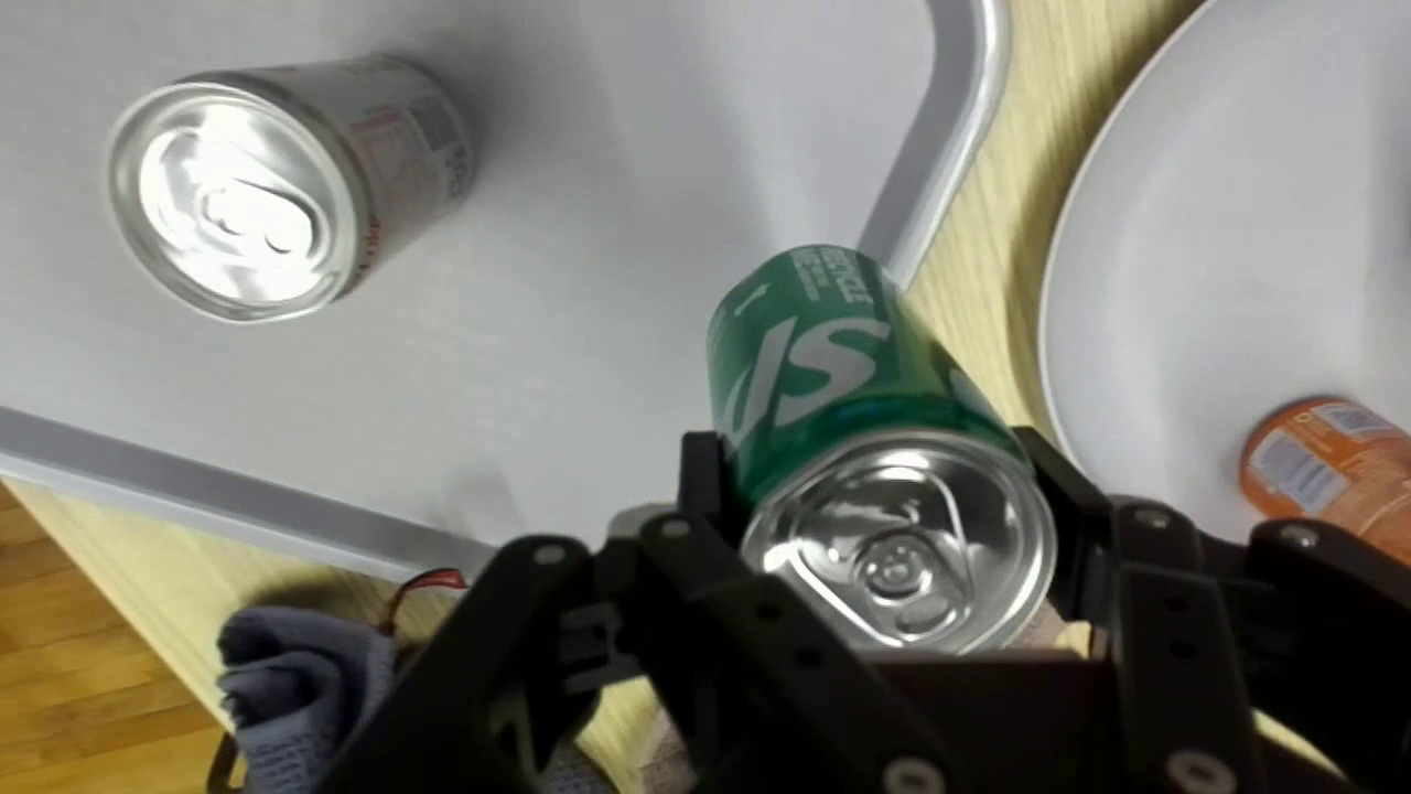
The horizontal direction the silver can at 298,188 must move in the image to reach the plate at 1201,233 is right.
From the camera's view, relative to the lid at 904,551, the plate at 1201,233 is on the right.
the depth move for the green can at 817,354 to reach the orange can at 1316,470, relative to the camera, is farther
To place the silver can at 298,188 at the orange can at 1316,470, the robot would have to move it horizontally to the right in the image.
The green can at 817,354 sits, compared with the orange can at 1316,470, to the left in the photo.
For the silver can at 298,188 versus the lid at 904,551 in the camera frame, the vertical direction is up.
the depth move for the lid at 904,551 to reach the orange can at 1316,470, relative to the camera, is farther
